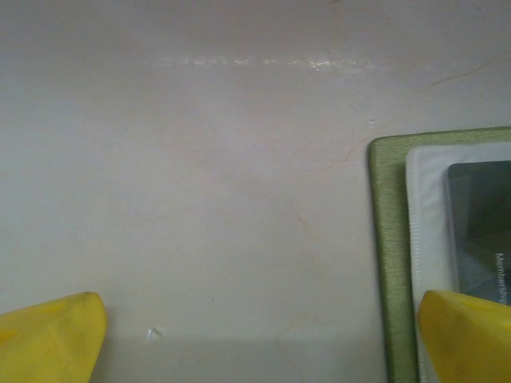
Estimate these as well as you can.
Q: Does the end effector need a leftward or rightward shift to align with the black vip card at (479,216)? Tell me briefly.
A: Hmm, right.
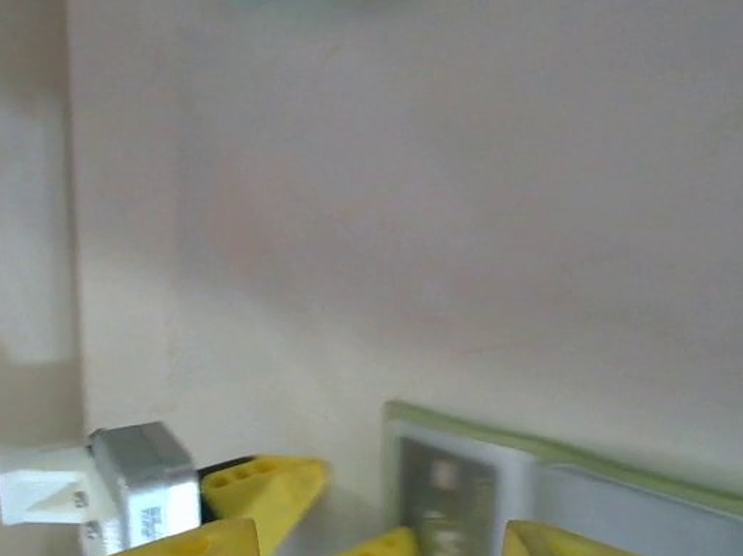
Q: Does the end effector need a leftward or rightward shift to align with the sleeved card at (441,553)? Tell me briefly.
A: Hmm, right.
